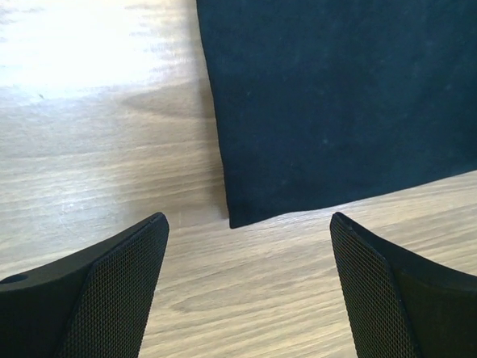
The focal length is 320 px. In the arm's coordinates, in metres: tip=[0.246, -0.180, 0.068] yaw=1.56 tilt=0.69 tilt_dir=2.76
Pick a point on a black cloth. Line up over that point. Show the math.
Black cloth: pixel (356, 91)
Where the gripper would land: (225, 191)
Error right in the picture ≈ 0.088 m
Error up in the picture ≈ 0.062 m
Picture right, in the arm's axes = (cos(yaw), sin(yaw)) = (cos(1.56), sin(1.56)) = (0.011, 1.000)
Picture up, in the arm's axes = (-sin(yaw), cos(yaw)) = (-1.000, 0.011)
Move = error right * picture right + error up * picture up = 0.088 * (0.011, 1.000) + 0.062 * (-1.000, 0.011) = (-0.061, 0.089) m
New position = tip + move = (0.246, -0.180) + (-0.061, 0.089) = (0.185, -0.091) m
Distance to move = sqrt((-0.061)^2 + 0.089^2) = 0.108 m
Lined up already (within 0.02 m)? 0.108 >= 0.02, so no
